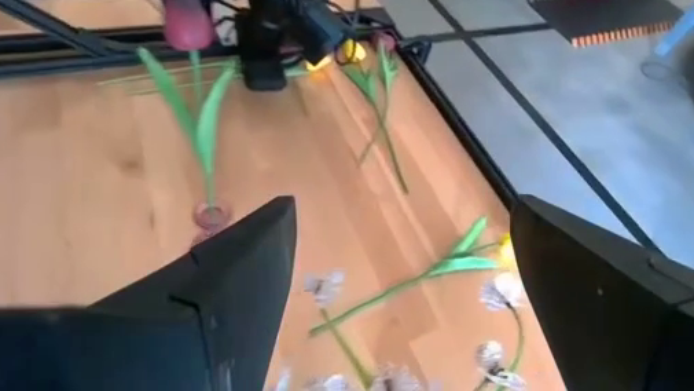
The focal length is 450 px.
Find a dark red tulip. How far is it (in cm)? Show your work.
Position in the image: (188, 26)
Opposite edges: (164, 19), (209, 16)
Apparent size = sqrt((209 - 164)**2 + (19 - 16)**2) = 45 px
Real size ~ 6.8 cm
Distance from the camera = focal length * real size / apparent size = 450 * 6.8 / 45 = 68.0 cm
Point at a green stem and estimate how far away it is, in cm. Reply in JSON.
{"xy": [359, 368], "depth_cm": 49.4}
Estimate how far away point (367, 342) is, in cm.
51.3
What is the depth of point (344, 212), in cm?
62.0
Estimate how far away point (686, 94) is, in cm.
268.8
